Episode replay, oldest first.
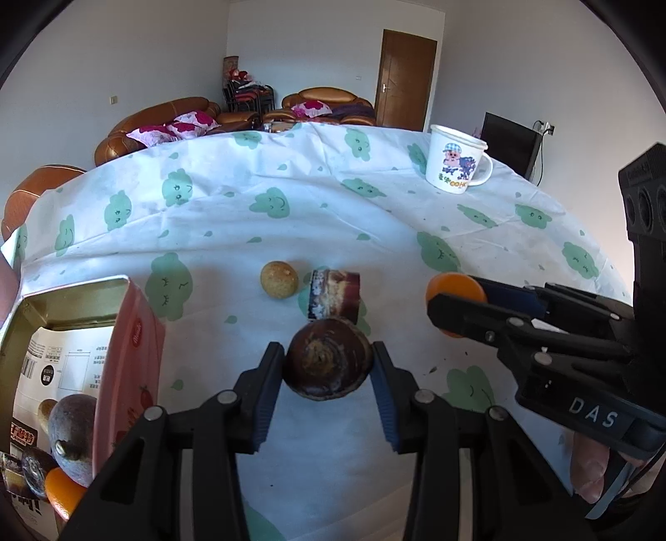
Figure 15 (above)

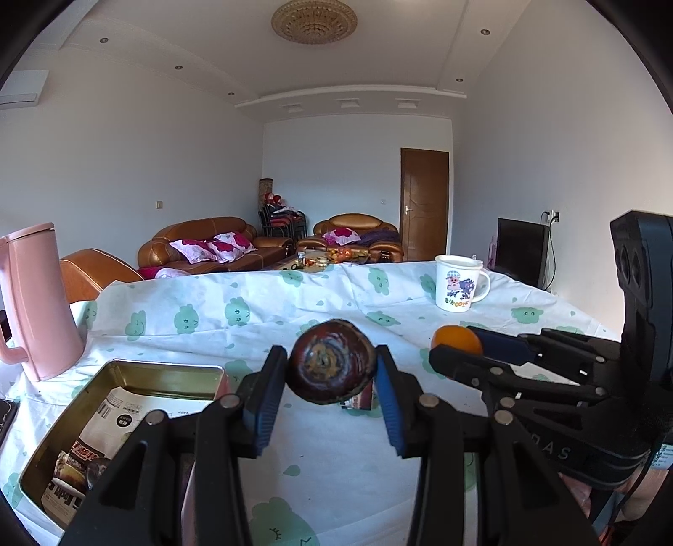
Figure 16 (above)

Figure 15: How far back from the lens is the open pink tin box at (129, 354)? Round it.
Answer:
Roughly 10 centimetres from the viewpoint.
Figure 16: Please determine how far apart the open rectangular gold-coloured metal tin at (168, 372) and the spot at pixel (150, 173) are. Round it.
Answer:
Close to 296 centimetres.
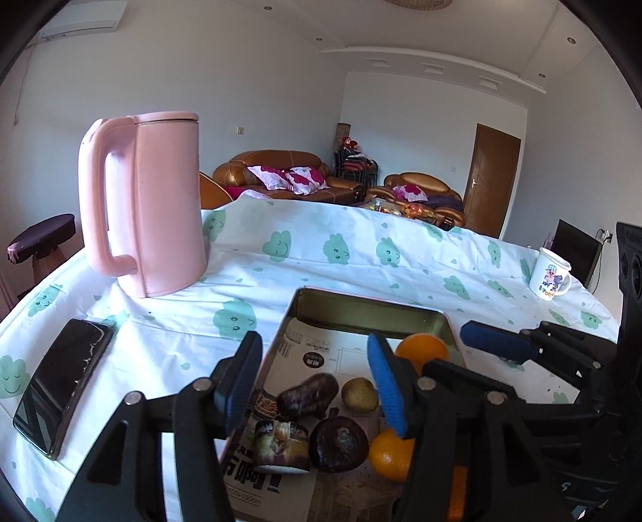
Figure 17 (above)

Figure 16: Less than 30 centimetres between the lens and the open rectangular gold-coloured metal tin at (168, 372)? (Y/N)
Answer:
Y
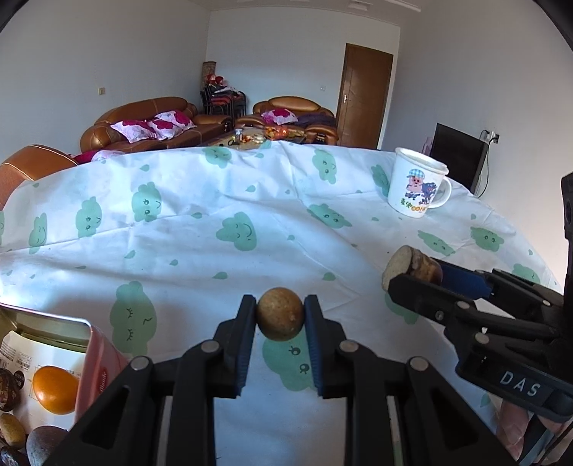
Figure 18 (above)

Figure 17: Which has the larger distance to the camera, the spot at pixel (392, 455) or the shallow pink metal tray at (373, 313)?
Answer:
The shallow pink metal tray at (373, 313) is further away.
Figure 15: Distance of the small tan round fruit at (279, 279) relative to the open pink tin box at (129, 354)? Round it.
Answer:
They're about 10 centimetres apart.
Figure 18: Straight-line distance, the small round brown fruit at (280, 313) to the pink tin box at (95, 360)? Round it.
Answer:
11 centimetres or so.
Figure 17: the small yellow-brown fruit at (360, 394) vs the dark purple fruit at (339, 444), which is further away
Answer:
The small yellow-brown fruit is the farther one.
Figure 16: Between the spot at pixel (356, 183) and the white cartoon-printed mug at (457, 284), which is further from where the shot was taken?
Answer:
The spot at pixel (356, 183) sits farther back.
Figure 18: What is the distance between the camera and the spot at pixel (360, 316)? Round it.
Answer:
18 centimetres from the camera.
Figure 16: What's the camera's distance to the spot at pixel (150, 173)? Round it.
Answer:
Looks like 212 centimetres.
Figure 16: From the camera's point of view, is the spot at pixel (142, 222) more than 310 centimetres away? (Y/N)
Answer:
N
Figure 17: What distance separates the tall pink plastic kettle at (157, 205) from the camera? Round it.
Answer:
I'd say 22 centimetres.
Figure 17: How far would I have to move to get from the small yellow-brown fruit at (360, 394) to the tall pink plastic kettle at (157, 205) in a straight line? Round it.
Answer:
27 centimetres
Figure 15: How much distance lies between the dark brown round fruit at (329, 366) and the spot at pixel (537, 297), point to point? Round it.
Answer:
~12 centimetres
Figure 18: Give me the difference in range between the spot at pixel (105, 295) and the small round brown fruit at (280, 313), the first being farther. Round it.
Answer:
By about 5 centimetres.
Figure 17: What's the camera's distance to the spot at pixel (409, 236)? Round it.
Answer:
43 centimetres from the camera.
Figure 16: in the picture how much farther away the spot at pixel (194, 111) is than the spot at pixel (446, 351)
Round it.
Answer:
236 centimetres behind.
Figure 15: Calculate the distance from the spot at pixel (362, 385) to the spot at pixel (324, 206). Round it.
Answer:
I'd say 20 centimetres.
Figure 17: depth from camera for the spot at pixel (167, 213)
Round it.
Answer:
Depth: 23 centimetres.
